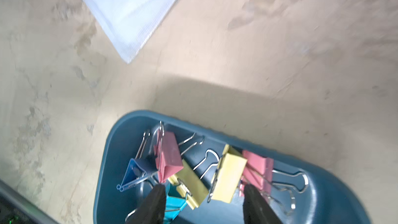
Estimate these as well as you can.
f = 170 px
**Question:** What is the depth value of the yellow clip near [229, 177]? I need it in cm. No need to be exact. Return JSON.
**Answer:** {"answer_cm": 18}

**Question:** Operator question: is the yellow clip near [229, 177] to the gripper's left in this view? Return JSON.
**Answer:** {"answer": false}

